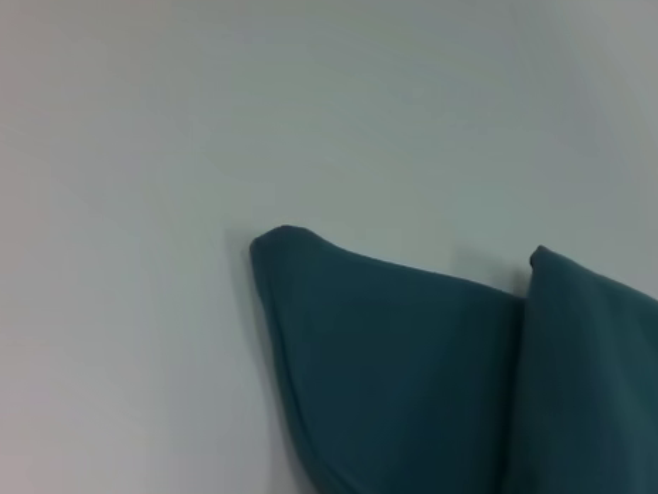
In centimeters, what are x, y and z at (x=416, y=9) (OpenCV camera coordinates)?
(5.7, -15.5, 56.8)

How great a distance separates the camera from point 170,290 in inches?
10.47

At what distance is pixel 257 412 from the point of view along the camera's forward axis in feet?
0.818

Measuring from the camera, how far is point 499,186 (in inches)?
17.39

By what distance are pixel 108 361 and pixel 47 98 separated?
113 mm

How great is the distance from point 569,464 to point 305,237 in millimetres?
121

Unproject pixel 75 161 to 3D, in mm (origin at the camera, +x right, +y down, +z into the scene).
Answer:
(-84, -28, 286)

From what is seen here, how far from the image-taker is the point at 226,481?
22.7 cm

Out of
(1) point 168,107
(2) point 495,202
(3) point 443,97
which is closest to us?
(1) point 168,107

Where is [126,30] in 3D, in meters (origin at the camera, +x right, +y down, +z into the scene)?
(-0.084, -0.090, 0.363)

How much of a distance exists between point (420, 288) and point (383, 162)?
8.1 centimetres

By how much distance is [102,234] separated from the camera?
0.268 m

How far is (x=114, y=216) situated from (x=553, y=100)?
1.251 feet

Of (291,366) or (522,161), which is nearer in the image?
(291,366)

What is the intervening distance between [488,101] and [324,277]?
0.248 meters

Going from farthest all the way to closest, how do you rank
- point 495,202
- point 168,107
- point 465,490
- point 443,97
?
1. point 443,97
2. point 495,202
3. point 168,107
4. point 465,490

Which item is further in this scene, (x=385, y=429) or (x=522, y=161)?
(x=522, y=161)

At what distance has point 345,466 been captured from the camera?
25.2 cm

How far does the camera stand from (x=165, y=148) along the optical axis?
1.038 feet

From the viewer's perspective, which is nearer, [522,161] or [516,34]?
[522,161]

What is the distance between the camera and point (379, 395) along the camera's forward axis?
284 mm

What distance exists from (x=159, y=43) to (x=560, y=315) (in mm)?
201

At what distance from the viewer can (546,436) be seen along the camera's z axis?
0.303m
